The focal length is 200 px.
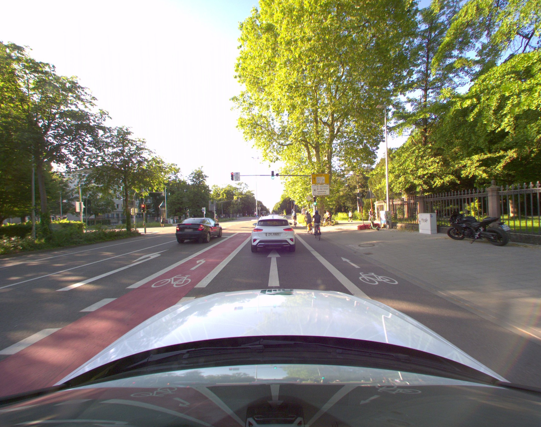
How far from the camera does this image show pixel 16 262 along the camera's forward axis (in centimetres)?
800

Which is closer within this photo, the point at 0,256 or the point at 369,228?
the point at 0,256

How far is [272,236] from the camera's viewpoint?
7604 millimetres

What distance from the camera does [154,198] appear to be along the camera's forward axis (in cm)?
6808

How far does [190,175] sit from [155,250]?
5799 centimetres

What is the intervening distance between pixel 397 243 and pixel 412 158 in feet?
28.0

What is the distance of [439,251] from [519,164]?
20.0 m

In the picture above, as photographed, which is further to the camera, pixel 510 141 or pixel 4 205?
pixel 4 205

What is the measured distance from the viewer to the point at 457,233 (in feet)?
26.6

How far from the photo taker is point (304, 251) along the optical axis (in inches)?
325

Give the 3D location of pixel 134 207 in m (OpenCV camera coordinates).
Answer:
(-18.27, -0.64, 26.39)

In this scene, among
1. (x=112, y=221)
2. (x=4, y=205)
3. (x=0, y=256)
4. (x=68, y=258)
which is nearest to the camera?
(x=68, y=258)

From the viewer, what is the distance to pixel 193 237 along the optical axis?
10793 millimetres

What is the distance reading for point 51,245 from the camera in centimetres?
1192

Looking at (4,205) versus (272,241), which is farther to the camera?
(4,205)

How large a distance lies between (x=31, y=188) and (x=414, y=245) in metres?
26.6

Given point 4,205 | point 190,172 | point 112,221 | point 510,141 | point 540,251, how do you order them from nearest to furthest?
point 540,251 → point 510,141 → point 4,205 → point 190,172 → point 112,221

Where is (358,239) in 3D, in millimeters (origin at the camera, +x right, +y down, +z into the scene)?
(4430, 1427, 10619)

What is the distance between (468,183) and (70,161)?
4483 cm

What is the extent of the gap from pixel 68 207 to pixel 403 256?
6920 cm

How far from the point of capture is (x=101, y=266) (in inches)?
251

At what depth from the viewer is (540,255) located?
5.34 m

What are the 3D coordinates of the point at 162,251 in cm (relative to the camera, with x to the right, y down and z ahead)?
(-488, 171, 886)
